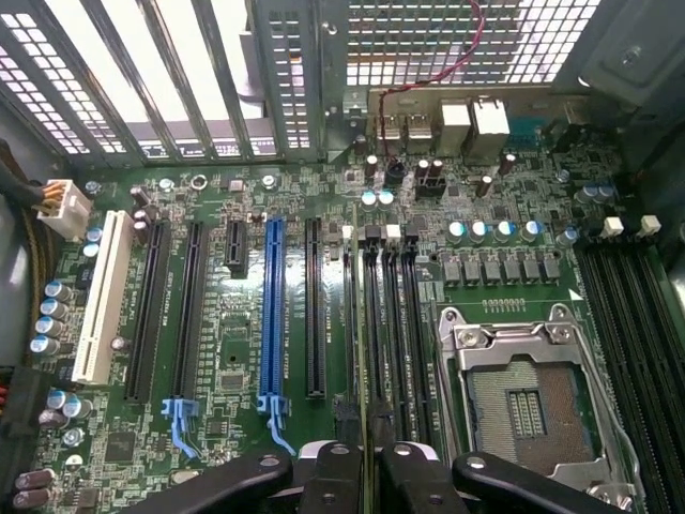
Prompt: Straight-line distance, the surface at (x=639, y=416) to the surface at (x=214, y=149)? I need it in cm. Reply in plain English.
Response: ~25.2cm

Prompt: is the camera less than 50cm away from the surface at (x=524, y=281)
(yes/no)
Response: Yes

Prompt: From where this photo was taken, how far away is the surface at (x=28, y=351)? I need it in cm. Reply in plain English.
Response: Somewhere near 20.0cm.

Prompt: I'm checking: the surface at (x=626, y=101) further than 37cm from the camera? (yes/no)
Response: No

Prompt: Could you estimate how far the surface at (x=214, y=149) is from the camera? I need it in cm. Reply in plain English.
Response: About 23.6cm.

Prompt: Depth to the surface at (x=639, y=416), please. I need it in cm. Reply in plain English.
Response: That's 19.2cm.

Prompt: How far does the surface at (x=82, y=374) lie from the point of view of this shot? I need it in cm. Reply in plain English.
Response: Close to 18.5cm.

